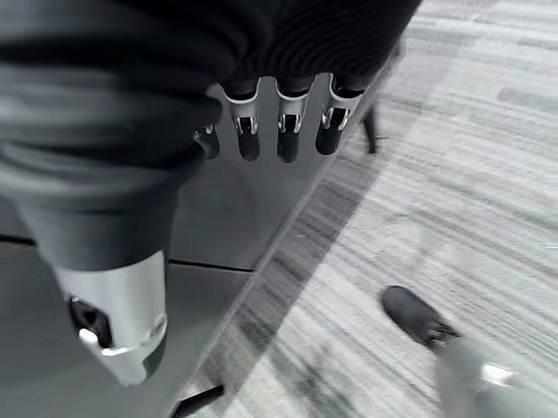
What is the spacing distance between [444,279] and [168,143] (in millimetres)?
574

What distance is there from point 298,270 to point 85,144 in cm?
60.6

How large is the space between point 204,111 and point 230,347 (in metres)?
0.68

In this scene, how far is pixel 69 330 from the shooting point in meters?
0.22

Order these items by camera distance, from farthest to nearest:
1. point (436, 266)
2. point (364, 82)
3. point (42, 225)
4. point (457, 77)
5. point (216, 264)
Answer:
point (457, 77)
point (436, 266)
point (216, 264)
point (364, 82)
point (42, 225)

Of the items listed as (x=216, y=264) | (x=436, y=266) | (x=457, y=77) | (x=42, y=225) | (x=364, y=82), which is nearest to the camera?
(x=42, y=225)

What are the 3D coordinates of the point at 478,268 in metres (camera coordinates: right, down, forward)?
(0.377, 0.080, 0.482)

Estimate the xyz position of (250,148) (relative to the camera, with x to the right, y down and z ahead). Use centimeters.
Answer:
(-0.9, -4.8, 17.8)

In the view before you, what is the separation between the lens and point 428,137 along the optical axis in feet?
1.91

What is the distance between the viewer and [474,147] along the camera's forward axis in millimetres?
538

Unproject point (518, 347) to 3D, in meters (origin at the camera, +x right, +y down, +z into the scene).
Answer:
(0.402, 0.196, 0.428)

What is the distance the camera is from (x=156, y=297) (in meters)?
0.07

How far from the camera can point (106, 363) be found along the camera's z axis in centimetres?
7.4

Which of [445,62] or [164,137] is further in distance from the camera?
[445,62]

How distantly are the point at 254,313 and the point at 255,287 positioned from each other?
6.0cm

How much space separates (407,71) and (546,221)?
0.42 metres

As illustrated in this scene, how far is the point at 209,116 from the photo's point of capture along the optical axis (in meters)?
0.07

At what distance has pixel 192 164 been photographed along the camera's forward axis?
0.07 meters

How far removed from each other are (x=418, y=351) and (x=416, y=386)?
57 millimetres

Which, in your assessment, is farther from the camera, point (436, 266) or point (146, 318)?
point (436, 266)

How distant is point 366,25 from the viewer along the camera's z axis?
0.07 meters

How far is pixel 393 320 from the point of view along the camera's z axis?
51.1 centimetres

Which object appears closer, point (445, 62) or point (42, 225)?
point (42, 225)
